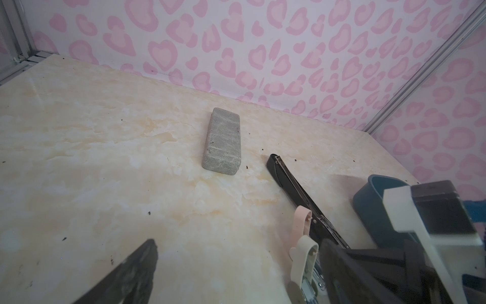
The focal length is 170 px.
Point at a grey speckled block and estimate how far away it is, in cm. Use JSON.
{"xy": [221, 158], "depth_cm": 29.3}
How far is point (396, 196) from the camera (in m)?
0.15
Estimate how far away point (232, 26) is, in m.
0.46
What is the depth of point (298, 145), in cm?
48.7
